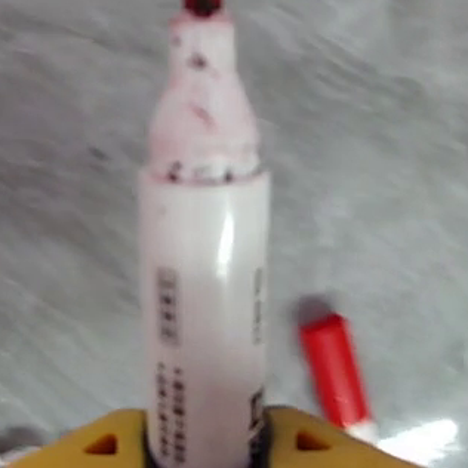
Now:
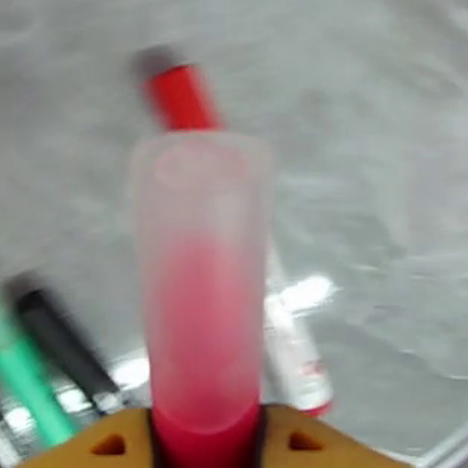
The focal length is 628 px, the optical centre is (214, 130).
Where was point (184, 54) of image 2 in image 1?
[338, 302]
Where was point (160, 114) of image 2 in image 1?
[307, 358]
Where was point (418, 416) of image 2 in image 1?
out of view
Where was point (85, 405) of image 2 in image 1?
out of view
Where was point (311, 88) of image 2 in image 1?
[458, 335]
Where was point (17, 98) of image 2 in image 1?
hidden
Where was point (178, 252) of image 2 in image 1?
moved
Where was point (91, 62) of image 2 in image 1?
hidden
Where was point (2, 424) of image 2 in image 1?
out of view
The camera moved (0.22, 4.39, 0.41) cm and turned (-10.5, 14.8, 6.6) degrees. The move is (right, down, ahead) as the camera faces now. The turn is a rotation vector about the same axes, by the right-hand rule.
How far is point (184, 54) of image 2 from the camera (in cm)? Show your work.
Same point in image 1: (338, 302)
Lens distortion: too large to triangulate
Depth ≈ 21.5 cm
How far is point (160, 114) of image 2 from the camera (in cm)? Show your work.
Same point in image 1: (307, 358)
Lens distortion: too large to triangulate
Depth ≈ 21.2 cm
